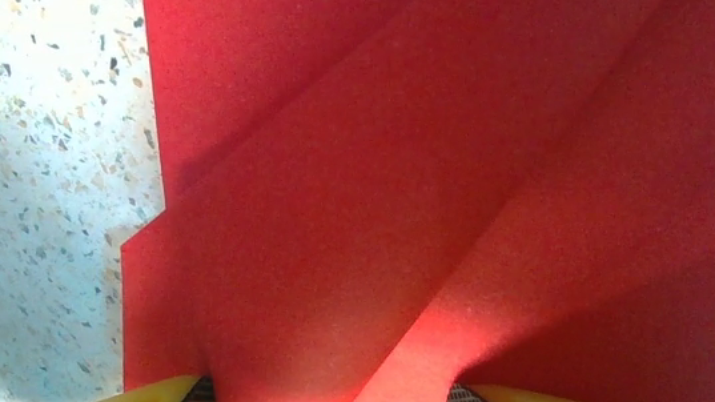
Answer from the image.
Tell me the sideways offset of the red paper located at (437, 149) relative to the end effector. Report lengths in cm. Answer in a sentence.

Laterally, the red paper located at (437, 149) lies away from the gripper tips by 1.3 centimetres to the right.

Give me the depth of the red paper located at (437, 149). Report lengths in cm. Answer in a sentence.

Judging by eye, the red paper located at (437, 149) is 7.3 centimetres from the camera.

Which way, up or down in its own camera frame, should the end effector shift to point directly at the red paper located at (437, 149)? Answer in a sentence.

Per the wrist feed, pointing the jaws at the red paper located at (437, 149) needs a move up.

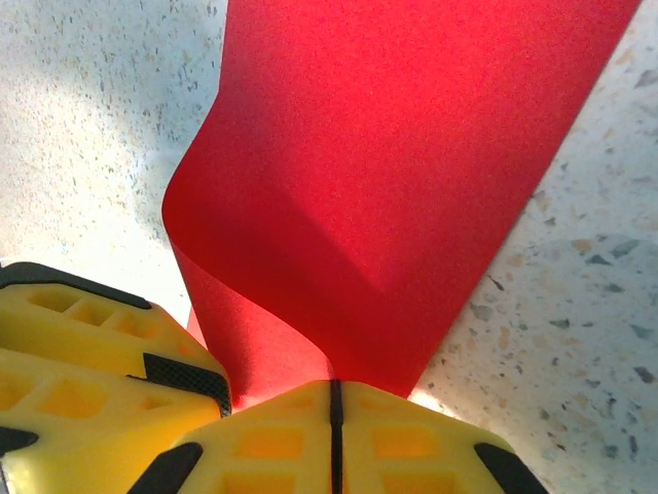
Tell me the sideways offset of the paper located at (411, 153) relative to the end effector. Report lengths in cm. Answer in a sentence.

Laterally, the paper located at (411, 153) lies away from the gripper tips by 1.5 centimetres to the right.

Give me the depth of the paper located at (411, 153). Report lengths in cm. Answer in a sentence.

Judging by eye, the paper located at (411, 153) is 8.3 centimetres from the camera.

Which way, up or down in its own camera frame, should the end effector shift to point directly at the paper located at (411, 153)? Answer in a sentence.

Per the wrist feed, pointing the jaws at the paper located at (411, 153) needs a move up.

